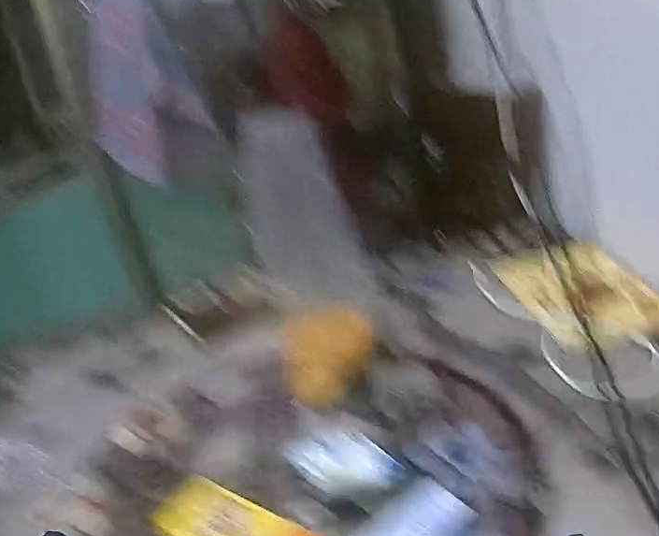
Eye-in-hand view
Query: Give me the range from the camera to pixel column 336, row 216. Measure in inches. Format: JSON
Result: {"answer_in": 23.4}
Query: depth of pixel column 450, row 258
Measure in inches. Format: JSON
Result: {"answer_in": 31.5}
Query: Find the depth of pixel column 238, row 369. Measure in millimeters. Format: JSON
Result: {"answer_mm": 644}
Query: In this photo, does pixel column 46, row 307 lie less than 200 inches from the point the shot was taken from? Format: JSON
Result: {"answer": true}
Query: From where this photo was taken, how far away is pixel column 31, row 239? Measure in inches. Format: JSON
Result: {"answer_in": 103.4}
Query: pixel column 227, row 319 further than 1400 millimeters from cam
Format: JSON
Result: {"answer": false}
